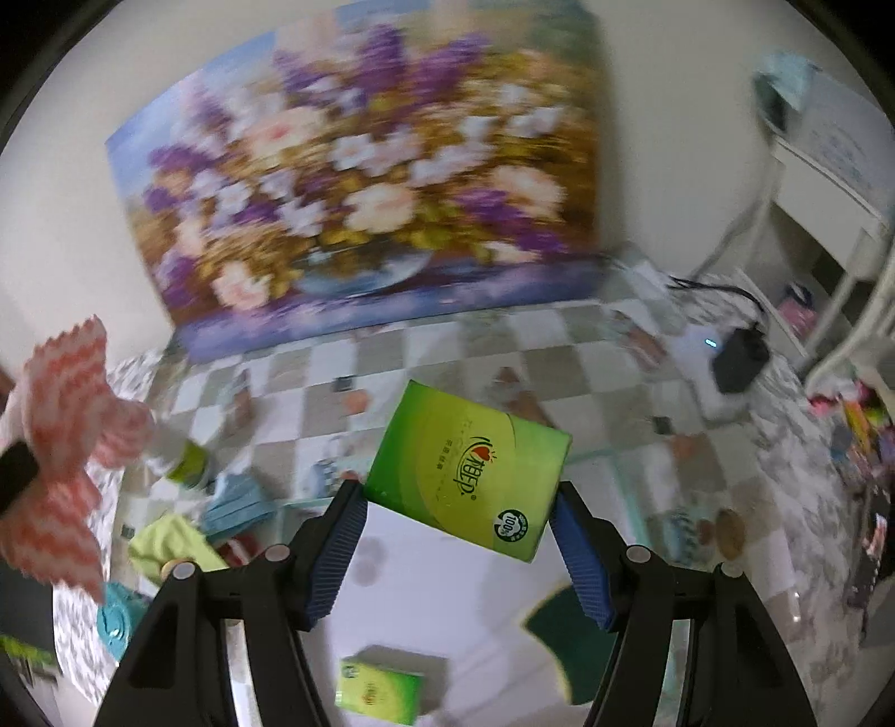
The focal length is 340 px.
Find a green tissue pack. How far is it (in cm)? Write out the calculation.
Pixel: (464, 468)
Edge pixels: (383, 439), (552, 499)
Size in the image = √((552 − 383)² + (499 − 439)²) = 179 px
True size ≈ 5.8 cm
Depth = focal length × true size ÷ size in the image = 340 × 5.8 ÷ 179 = 11.0 cm
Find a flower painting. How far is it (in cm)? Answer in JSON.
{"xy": [371, 163], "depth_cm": 28.2}
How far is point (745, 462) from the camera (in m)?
0.261
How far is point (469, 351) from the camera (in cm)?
37.2
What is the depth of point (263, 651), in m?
0.043
